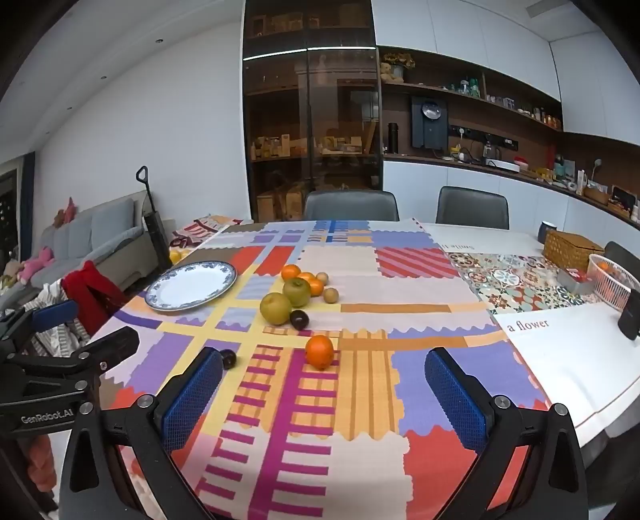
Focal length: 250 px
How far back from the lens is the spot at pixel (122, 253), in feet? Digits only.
5.1

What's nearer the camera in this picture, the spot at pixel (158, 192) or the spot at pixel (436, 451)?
spot at pixel (436, 451)

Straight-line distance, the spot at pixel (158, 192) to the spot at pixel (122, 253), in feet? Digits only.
2.2

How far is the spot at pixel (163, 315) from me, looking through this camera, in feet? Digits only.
1.3

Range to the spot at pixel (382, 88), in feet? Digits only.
4.1

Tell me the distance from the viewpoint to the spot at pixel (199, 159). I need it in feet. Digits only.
5.5

